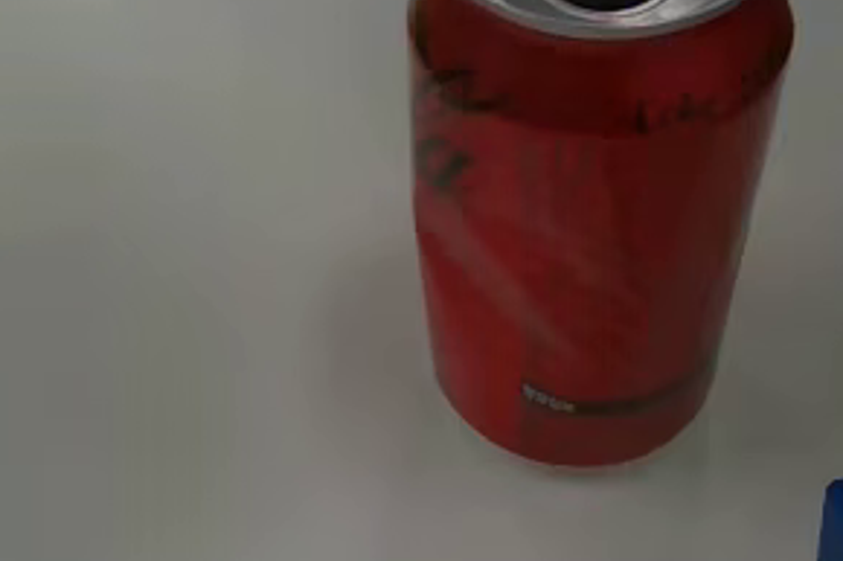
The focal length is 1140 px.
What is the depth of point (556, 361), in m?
0.226
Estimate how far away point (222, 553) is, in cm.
24.7
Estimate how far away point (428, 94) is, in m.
0.196
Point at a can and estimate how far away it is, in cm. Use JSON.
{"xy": [600, 172], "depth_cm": 18.5}
